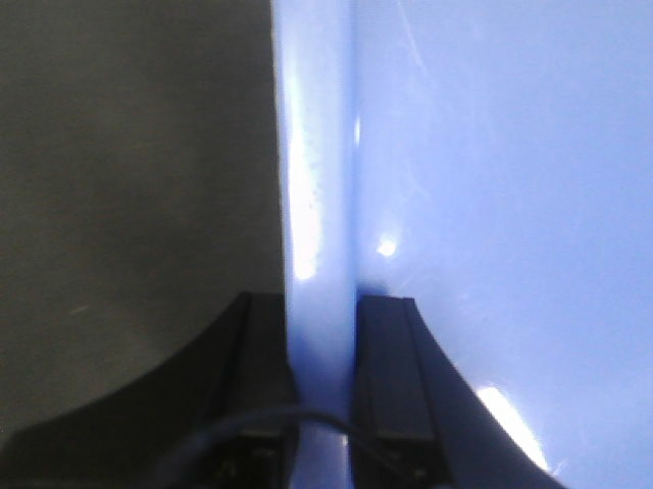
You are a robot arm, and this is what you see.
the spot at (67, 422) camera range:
0.063 metres
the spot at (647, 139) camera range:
0.134 metres
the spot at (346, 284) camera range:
0.096 metres
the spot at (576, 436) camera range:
0.152 metres
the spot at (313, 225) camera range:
0.094 metres
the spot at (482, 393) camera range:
0.151 metres
